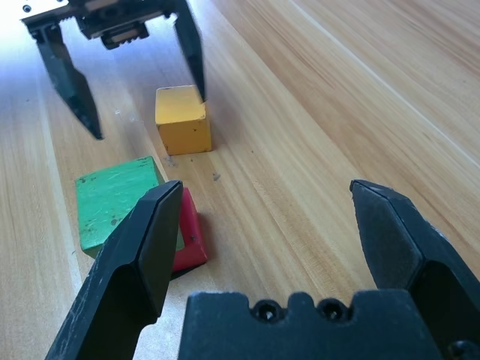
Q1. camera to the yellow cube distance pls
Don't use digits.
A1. twenty-two centimetres

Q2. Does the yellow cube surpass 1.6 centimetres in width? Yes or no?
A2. yes

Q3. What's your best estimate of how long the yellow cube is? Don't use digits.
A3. five centimetres

